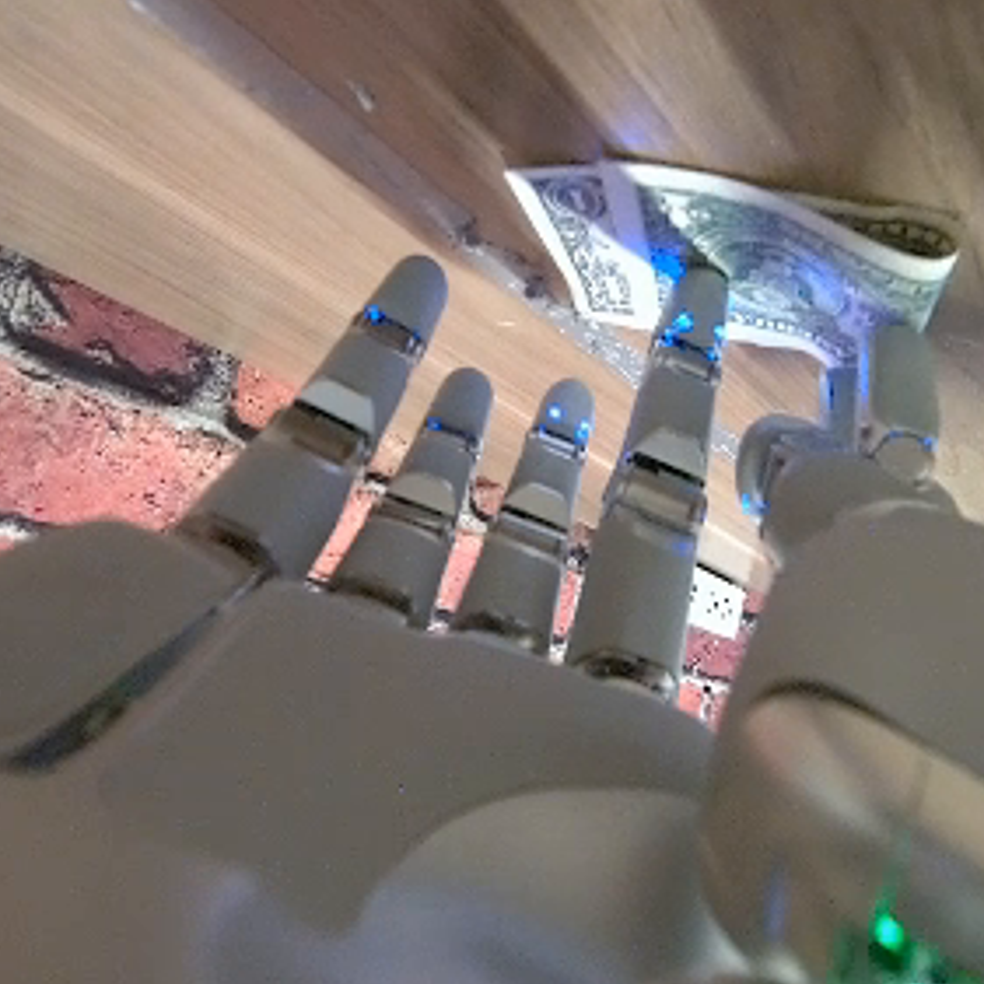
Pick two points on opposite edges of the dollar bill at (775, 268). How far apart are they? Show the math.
Actual size ≈ 8.0 cm
Opposite edges: (539, 230), (936, 295)
Size in pixels = √((936 − 539)² + (295 − 230)²) = 402 px
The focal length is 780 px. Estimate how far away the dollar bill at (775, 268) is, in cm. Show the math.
Distance from the camera = focal length × actual size / size in pixels = 780 × 8.0 / 402 = 15.5 cm
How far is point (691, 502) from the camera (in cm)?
12.5
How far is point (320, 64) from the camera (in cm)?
14.2
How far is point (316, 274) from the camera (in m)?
0.25
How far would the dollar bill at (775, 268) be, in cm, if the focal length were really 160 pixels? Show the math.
Distance from the camera = focal length × actual size / size in pixels = 160 × 8.0 / 402 = 3.2 cm
